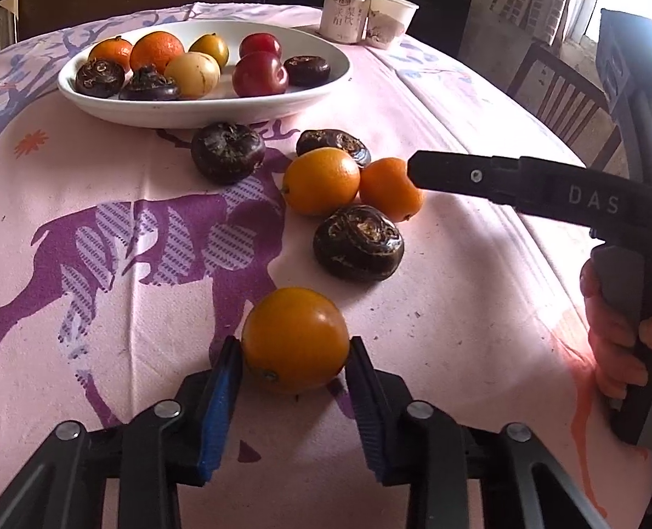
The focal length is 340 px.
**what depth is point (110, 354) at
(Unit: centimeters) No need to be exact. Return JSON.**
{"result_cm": 11}

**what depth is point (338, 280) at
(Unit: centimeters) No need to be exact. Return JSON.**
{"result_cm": 16}

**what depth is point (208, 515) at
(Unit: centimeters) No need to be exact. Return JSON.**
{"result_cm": 8}

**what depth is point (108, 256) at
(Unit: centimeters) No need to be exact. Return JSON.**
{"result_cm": 14}

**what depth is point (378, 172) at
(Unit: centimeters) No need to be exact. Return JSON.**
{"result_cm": 17}

